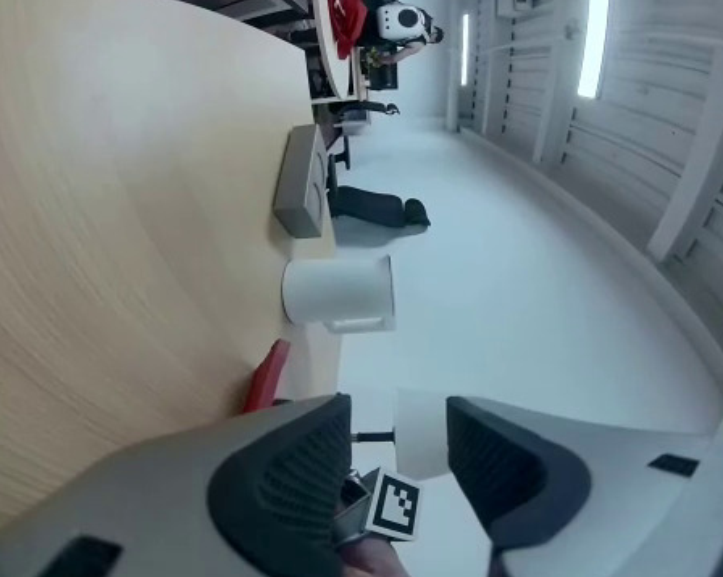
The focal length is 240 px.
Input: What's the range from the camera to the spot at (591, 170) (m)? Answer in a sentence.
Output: The depth of the spot at (591, 170) is 1.70m.
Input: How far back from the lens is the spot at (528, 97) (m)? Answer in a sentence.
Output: The picture puts the spot at (528, 97) at a depth of 2.44m.
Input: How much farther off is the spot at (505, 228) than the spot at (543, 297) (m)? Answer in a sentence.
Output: From the camera, the spot at (505, 228) is more distant than the spot at (543, 297) by 0.51m.
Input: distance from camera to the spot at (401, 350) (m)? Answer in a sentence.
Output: The range from the camera to the spot at (401, 350) is 1.03m.
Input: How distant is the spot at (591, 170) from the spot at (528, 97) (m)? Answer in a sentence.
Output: The segment joining the spot at (528, 97) and the spot at (591, 170) has a length of 1.75m.
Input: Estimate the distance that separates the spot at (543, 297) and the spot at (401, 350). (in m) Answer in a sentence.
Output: The straight-line distance between the spot at (543, 297) and the spot at (401, 350) is 0.84m.
